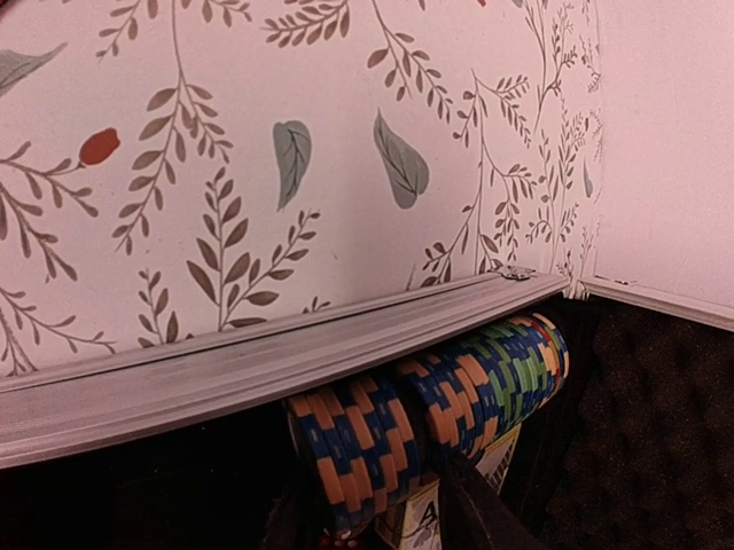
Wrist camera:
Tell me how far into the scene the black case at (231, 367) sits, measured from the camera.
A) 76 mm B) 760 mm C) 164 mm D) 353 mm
A
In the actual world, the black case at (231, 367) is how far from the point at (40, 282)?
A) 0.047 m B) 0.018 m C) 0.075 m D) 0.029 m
A
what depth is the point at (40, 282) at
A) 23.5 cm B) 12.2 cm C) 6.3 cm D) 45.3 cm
C
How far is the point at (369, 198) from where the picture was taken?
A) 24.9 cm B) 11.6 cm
B
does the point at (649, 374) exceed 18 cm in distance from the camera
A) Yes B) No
B
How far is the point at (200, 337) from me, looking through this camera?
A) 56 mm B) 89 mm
B
